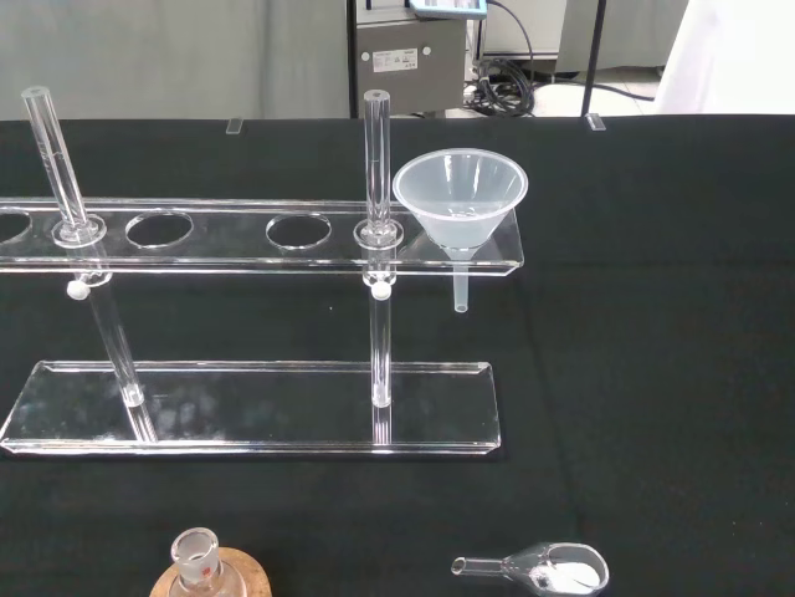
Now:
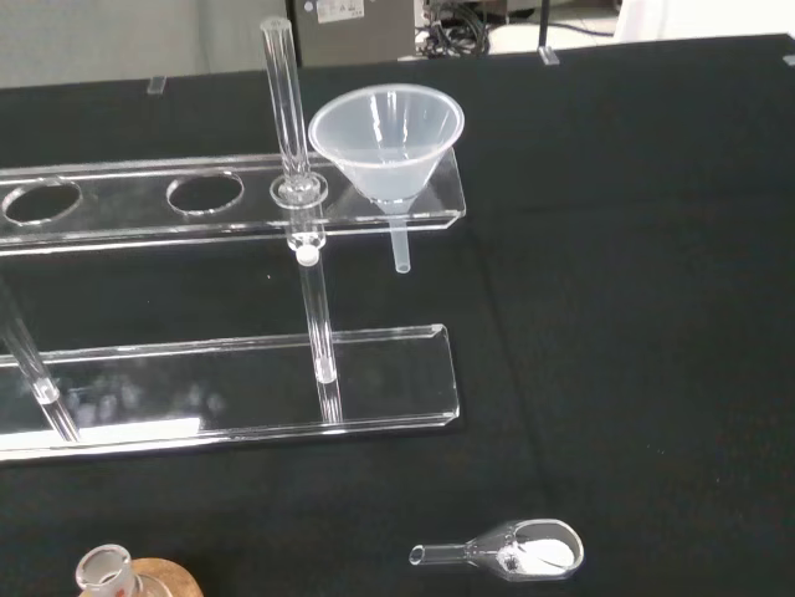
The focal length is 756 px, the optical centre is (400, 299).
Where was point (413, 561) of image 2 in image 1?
[454, 571]
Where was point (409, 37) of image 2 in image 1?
[458, 91]
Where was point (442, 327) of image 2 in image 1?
[488, 365]
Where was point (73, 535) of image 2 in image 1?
[153, 524]
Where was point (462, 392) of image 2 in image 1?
[503, 424]
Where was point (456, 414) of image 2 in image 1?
[497, 444]
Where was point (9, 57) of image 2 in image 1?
[82, 86]
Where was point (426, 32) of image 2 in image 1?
[474, 86]
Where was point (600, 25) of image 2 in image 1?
[642, 89]
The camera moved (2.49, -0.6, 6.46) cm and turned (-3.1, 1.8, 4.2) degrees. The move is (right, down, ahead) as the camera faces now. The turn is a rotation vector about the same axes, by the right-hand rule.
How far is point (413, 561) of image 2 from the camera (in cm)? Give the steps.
Same point in image 1: (454, 571)
Lens distortion: small
Without the rotation = (454, 571) rotated by (3.1, -1.8, -4.2) degrees = (447, 521)
Shift in y = 521 - 561 = -40 px
Pixels from centre = 521 - 299 = 222 px
Depth = (focal length * move down - pixels from centre * move ahead) / shift = (756 * (-0.6) - 222 * 6.46) / (-40) = (-453.6 - 1434.12) / (-40) = -1887.72 / (-40) = 47.2 cm
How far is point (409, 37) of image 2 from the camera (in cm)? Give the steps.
Same point in image 1: (458, 91)
Lens distortion: small
Without the rotation = (458, 91) rotated by (3.1, -1.8, -4.2) degrees = (418, 44)
Shift in x = 418 - 409 = 9 px, too small to triangulate
Estimated depth: about 202.9 cm
